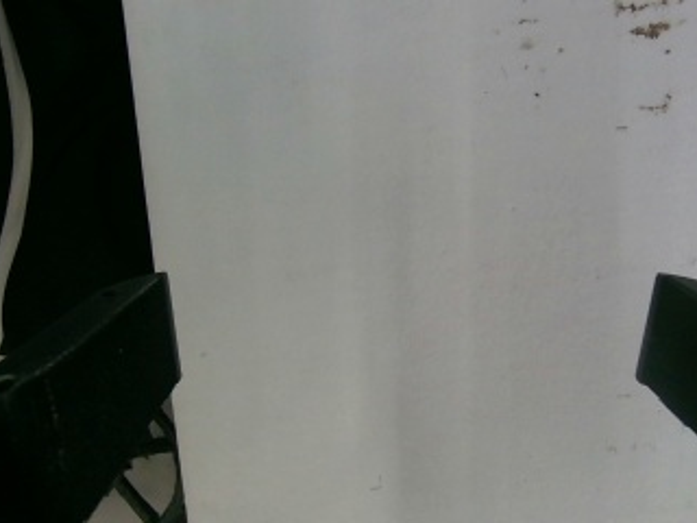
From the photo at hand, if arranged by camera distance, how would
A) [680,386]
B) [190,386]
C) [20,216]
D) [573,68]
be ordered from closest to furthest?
[680,386] < [573,68] < [190,386] < [20,216]

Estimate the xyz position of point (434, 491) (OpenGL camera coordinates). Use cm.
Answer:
(4.3, -11.5, -23.4)

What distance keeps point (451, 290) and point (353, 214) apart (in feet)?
0.19

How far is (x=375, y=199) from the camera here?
0.22 metres

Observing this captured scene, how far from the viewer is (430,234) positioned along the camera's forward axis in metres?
0.22

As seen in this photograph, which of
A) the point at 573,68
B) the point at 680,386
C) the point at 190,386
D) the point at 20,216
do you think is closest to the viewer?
the point at 680,386

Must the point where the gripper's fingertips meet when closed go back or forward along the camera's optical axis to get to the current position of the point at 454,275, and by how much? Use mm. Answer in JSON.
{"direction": "forward", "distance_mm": 110}

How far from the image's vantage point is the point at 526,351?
0.22 meters

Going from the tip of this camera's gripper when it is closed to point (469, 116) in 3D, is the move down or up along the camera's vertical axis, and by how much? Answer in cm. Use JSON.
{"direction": "up", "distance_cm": 7.5}

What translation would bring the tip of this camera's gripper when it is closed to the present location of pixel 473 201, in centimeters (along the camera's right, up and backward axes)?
(4.6, 3.6, -10.6)

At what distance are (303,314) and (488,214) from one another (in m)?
0.10

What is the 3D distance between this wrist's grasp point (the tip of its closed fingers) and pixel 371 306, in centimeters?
11.6

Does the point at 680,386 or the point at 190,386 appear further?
the point at 190,386

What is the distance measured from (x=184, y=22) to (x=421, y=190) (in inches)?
5.29

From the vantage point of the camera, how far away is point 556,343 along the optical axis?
0.22 meters

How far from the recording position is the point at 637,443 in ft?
0.73

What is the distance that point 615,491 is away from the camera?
227 millimetres

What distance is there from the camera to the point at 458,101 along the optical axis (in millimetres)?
214

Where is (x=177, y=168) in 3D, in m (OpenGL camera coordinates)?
(-0.081, 0.044, -0.227)

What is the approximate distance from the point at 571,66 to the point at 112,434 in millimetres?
223

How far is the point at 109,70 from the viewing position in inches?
12.86

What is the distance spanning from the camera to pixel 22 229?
0.32 meters

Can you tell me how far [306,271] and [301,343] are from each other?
0.04 meters

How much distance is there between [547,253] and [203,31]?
190 mm

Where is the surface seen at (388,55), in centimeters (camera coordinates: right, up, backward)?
(1.9, 9.4, -21.4)

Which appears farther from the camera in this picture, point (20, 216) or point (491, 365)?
point (20, 216)
